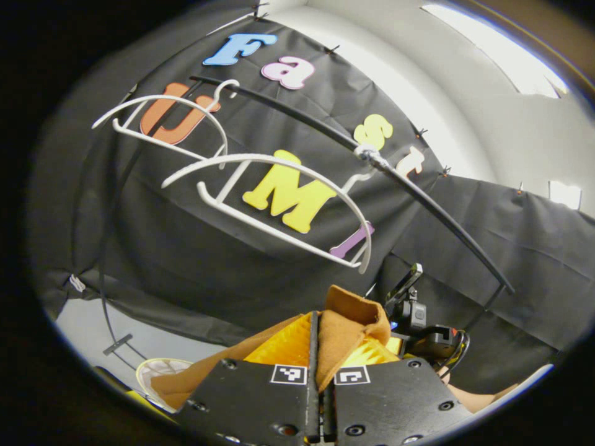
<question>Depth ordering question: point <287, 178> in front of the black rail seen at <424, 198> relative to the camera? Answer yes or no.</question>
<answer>No.</answer>
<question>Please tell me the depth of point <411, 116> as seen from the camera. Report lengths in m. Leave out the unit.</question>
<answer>0.808</answer>
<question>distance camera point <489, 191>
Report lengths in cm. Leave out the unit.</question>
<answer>57.6</answer>
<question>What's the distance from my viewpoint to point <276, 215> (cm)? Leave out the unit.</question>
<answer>77.9</answer>
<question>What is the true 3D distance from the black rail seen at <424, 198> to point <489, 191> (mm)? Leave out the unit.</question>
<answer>804</answer>
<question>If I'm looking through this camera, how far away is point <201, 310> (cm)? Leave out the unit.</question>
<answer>85.8</answer>
